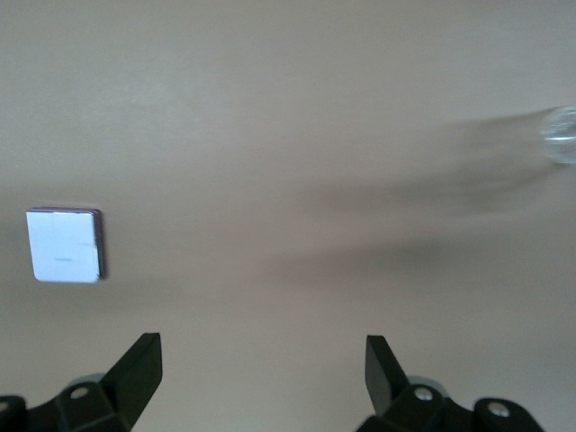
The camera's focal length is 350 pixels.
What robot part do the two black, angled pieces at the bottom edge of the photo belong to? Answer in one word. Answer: Gripper
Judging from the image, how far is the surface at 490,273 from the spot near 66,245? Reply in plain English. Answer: The Euclidean distance from the surface at 490,273 to the spot near 66,245 measures 49.7 centimetres.
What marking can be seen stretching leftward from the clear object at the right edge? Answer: Soft, dark streaks of shadow stretch leftward from it.
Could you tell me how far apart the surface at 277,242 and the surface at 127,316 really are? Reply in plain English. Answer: Going straight from the surface at 277,242 to the surface at 127,316 covers 21.3 centimetres.
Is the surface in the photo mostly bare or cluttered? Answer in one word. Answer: Bare
